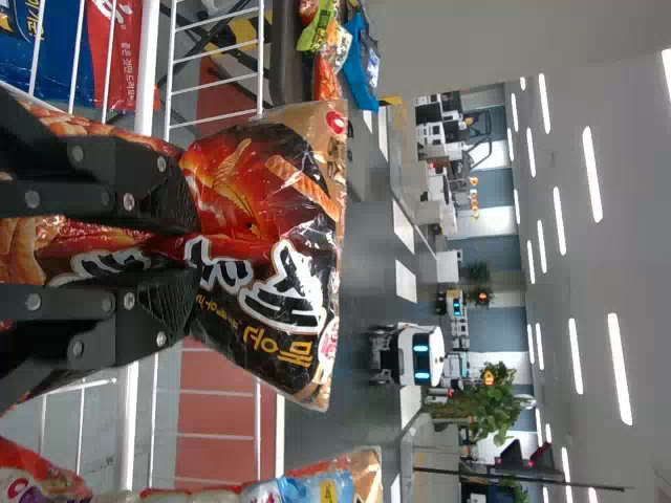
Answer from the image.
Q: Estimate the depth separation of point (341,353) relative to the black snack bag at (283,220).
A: 3.38 metres
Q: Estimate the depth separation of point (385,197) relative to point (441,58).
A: 3.32 metres
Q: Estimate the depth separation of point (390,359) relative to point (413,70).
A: 2.05 metres
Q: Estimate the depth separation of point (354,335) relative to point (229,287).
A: 3.71 metres
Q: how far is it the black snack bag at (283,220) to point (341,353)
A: 3.50 metres
